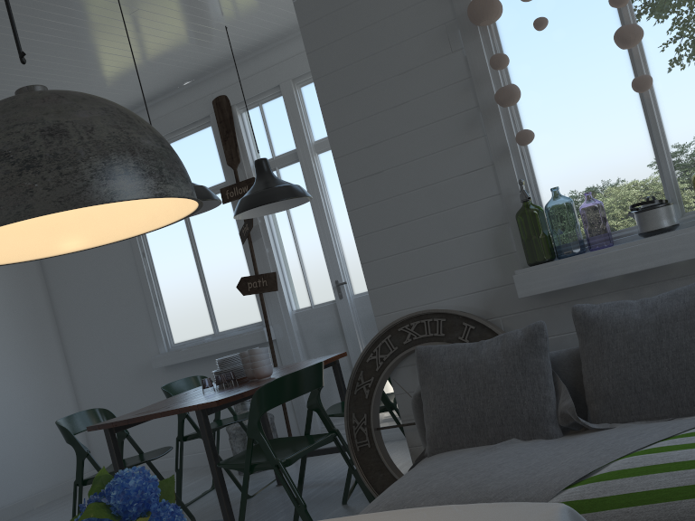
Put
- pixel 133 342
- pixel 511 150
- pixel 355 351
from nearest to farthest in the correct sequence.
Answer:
pixel 511 150
pixel 355 351
pixel 133 342

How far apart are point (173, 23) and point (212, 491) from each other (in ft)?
12.4

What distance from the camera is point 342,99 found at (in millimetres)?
4364

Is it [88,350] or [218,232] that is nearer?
[218,232]

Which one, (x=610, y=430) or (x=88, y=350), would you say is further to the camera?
(x=88, y=350)

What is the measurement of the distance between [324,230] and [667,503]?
504cm

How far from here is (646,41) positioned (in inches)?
145

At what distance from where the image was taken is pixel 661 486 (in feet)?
8.05

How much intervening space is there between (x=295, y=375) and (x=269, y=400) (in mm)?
203

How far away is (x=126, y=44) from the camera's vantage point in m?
6.42

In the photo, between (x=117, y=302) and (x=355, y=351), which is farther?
(x=117, y=302)

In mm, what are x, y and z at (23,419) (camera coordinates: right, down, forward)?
(-3418, 1674, 8336)

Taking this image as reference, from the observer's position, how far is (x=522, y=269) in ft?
12.5

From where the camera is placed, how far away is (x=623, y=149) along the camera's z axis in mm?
3761

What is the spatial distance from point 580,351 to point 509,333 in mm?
311

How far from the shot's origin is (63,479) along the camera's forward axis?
855 cm

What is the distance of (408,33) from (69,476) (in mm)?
6599

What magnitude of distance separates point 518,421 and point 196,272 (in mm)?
5267

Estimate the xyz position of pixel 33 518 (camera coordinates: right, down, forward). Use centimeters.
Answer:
(-302, 248, 754)

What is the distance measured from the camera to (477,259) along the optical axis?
160 inches

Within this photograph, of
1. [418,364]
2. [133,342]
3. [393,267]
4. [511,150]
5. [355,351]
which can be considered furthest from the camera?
[133,342]

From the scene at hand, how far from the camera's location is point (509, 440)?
10.8 ft

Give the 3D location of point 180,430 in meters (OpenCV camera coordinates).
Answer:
(-1.31, 1.32, 6.18)
